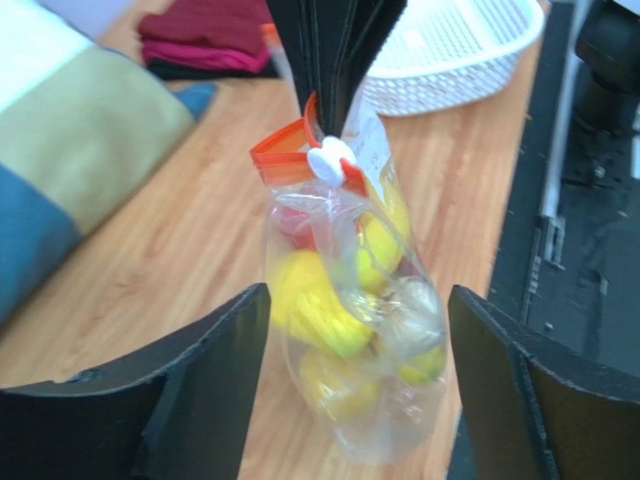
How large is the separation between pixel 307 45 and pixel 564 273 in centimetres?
34.0

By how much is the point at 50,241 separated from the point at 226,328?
1.454 feet

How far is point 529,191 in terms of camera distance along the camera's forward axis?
458 millimetres

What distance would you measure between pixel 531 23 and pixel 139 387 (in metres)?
0.561

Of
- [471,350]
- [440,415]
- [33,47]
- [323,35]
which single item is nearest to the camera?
[471,350]

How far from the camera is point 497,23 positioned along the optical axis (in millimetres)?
558

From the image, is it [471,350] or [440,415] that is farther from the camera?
[440,415]

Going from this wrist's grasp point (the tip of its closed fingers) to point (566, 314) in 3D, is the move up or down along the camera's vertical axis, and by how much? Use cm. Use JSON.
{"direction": "down", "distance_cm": 4.7}

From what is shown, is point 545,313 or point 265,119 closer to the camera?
point 545,313

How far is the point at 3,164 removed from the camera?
43.8 centimetres

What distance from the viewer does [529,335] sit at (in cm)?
9.6

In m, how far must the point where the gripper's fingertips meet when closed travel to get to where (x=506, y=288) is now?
0.303

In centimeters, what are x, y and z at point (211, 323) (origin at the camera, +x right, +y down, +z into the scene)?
(-2.7, 2.1, 11.0)

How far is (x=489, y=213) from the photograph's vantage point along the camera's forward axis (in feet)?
1.457

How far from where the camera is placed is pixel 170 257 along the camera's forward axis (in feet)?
1.623

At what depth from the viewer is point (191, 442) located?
0.274 ft

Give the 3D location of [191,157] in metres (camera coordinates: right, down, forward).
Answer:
(-0.163, -0.105, 0.571)

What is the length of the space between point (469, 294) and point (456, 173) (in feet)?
1.232

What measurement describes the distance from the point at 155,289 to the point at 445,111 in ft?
1.309

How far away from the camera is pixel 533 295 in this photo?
1.274 feet

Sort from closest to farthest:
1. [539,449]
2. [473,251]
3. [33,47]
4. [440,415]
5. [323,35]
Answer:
[539,449] < [323,35] < [440,415] < [473,251] < [33,47]

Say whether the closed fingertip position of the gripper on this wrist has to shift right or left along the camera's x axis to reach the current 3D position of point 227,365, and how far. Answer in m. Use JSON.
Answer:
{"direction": "left", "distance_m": 0.035}

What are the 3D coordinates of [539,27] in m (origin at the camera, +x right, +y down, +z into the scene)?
(0.240, -0.233, 0.452)

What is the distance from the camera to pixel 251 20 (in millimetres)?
639

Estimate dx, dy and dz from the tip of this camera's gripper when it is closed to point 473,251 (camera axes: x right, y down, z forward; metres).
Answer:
(0.142, -0.009, 0.277)

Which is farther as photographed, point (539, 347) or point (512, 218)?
point (512, 218)
